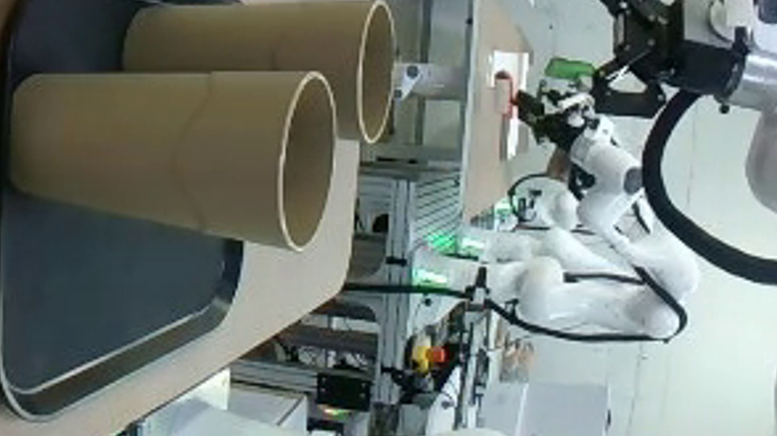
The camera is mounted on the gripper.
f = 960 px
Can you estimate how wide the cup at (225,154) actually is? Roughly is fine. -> Roughly 7 cm.
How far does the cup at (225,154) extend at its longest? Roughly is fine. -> Roughly 17 cm.
